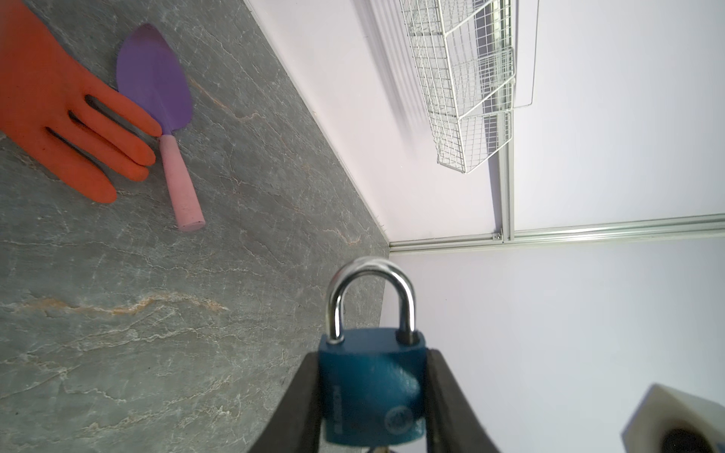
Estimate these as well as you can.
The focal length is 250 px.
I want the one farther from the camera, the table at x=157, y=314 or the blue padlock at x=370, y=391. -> My answer is the table.
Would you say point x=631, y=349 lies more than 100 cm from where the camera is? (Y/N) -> N
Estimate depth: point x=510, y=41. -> About 40.4 cm.
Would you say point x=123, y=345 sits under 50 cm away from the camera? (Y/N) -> Y
